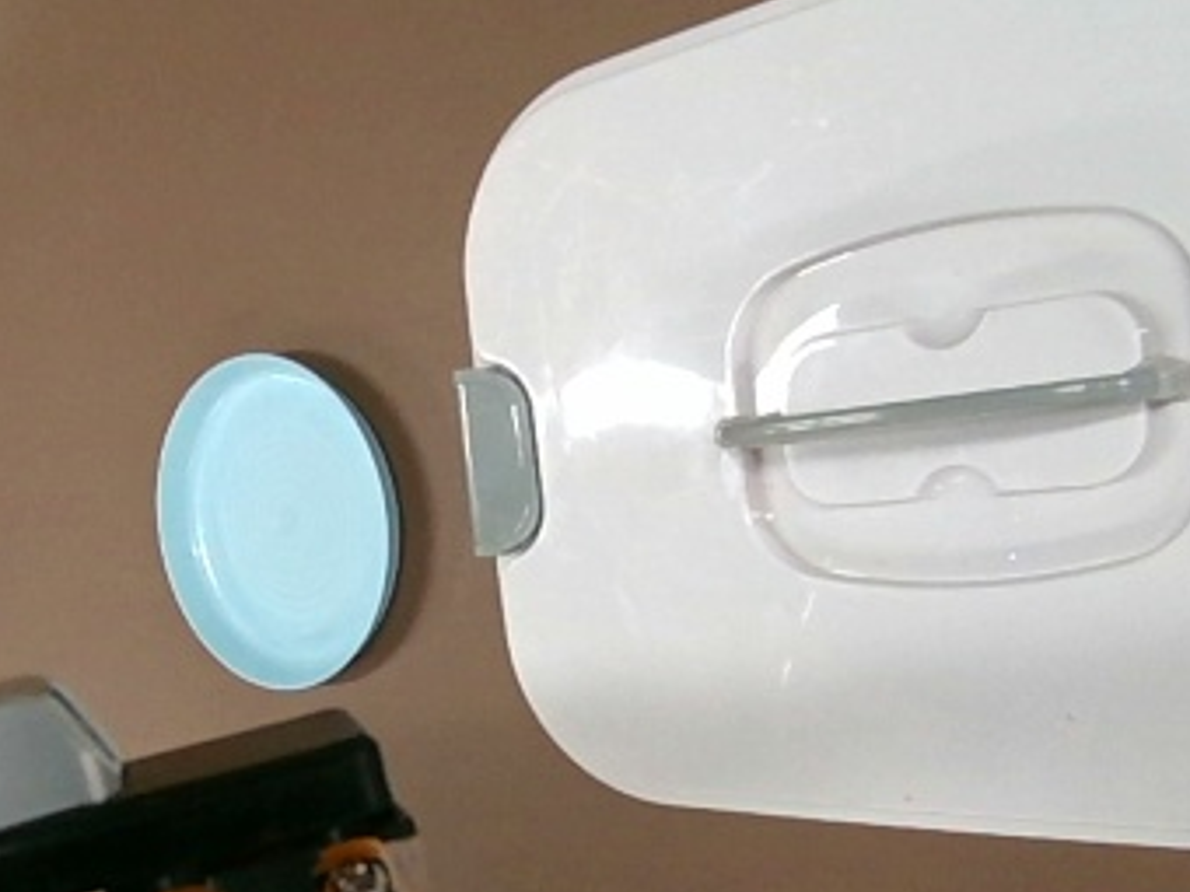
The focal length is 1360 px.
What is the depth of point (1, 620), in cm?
95.1
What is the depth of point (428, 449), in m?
0.67
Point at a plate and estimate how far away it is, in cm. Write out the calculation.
Pixel: (274, 491)
Edge pixels: (278, 358), (278, 687)
Span in pixels = 687 − 358 = 329 px
True span ≈ 18.2 cm
Distance = focal length × true span / span in pixels = 1360 × 18.2 / 329 = 75.2 cm
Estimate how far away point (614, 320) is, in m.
0.42
